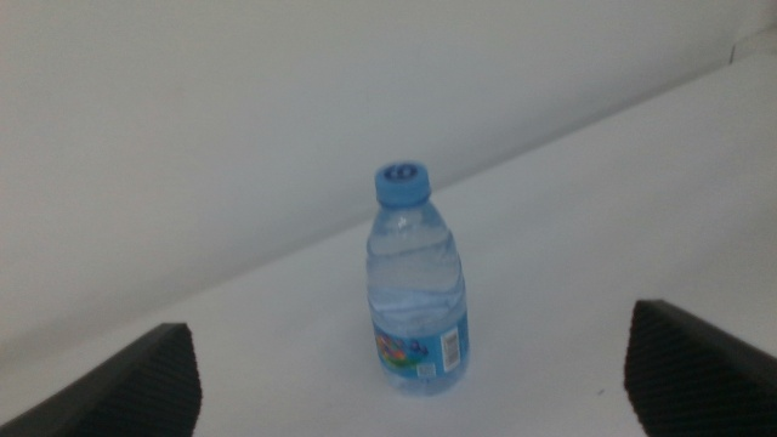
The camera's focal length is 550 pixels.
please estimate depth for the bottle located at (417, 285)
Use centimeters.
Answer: ~33.2 cm.
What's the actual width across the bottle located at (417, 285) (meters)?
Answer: ~0.060 m.
